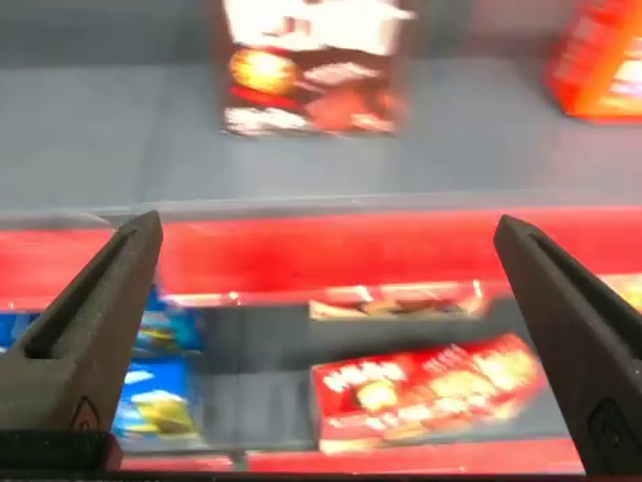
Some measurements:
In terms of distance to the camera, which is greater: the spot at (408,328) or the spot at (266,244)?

the spot at (408,328)

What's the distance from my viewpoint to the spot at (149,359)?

45.6 centimetres

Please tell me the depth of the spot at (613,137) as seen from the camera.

23.8 centimetres

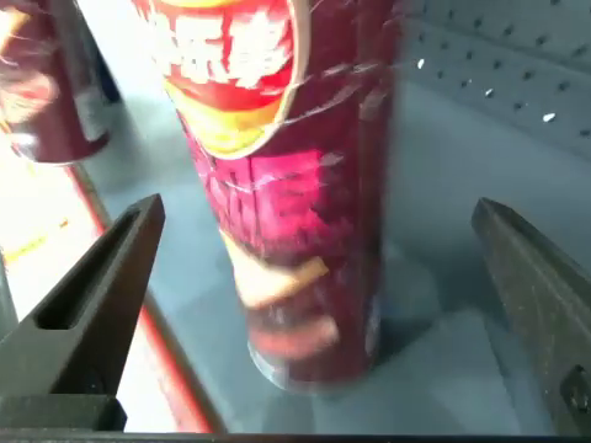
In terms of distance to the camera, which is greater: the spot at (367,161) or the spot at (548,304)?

the spot at (367,161)

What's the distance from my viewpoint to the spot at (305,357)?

16.5 centimetres

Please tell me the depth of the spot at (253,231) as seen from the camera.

12.2 centimetres

